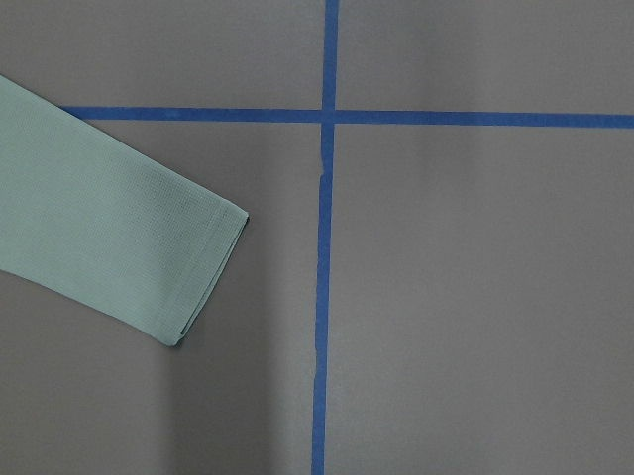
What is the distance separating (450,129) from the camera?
0.345 meters

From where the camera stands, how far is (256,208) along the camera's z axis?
1.167ft

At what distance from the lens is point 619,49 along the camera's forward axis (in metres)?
0.336

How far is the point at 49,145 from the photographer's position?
359mm

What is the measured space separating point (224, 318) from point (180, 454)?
0.119 m

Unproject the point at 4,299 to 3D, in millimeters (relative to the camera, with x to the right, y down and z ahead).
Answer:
(-254, 51, 369)

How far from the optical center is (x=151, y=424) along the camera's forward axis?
0.370m

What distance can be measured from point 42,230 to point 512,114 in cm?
37.6

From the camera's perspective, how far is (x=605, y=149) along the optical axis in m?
0.341

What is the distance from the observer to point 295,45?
1.136ft

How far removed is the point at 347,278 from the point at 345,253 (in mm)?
19

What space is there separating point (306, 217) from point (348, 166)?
0.165 feet

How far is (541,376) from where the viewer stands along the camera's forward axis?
0.354 m

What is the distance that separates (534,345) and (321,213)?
0.634 ft

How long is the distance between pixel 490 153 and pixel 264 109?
0.174m

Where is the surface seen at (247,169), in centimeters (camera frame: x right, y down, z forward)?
(-5.5, -5.1, 35.4)

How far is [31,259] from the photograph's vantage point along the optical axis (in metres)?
0.366

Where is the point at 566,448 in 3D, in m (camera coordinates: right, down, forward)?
(0.194, 0.167, 0.357)
